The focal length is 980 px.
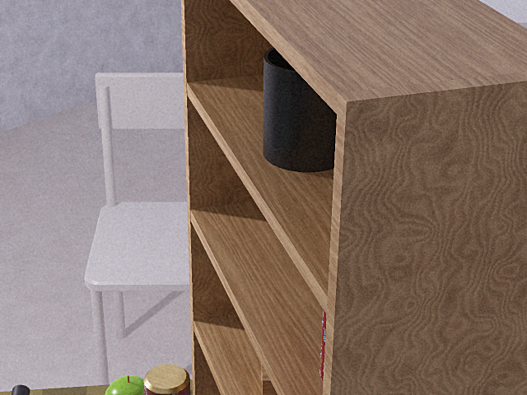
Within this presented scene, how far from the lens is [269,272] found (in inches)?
38.58

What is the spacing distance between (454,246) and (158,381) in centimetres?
54.2

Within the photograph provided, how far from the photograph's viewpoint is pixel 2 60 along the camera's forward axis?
4.15 meters

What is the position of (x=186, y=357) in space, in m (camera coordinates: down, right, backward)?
(0.474, -0.228, -2.897)

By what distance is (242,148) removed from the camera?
0.88 metres

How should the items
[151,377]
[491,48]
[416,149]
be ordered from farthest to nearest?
[151,377]
[491,48]
[416,149]

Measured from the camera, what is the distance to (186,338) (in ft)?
9.77

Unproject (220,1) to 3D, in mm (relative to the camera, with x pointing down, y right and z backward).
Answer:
(-199, -44, -990)

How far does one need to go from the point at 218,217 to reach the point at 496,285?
1.440 ft

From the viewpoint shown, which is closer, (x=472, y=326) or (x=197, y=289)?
(x=472, y=326)

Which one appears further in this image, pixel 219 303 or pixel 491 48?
pixel 219 303

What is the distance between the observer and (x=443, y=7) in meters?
0.76

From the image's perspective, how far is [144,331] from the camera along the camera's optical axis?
3.01m

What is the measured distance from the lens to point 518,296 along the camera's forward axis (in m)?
0.71

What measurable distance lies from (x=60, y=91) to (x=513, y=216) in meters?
3.95

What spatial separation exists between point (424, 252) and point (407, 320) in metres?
0.06

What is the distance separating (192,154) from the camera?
1.06 metres

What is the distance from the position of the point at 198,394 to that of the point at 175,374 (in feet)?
0.34

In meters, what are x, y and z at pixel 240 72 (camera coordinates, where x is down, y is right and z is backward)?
(-0.132, -0.025, -1.033)

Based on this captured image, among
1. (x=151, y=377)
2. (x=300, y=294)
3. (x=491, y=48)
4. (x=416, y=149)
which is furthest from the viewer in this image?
(x=151, y=377)

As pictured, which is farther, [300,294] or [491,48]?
[300,294]

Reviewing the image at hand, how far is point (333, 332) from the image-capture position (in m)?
0.67

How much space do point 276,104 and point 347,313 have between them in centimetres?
22.7
